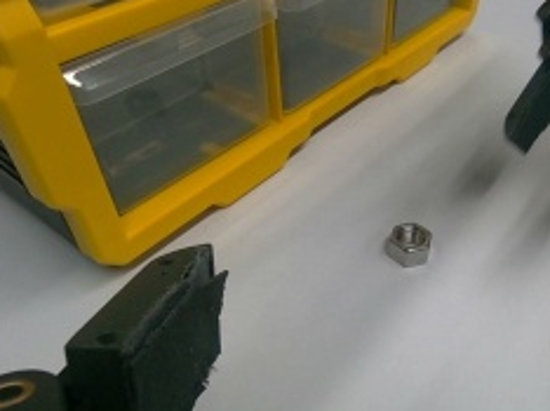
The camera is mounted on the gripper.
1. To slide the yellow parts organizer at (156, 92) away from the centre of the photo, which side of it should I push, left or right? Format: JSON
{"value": "right"}
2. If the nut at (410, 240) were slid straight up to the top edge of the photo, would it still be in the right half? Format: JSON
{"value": "yes"}
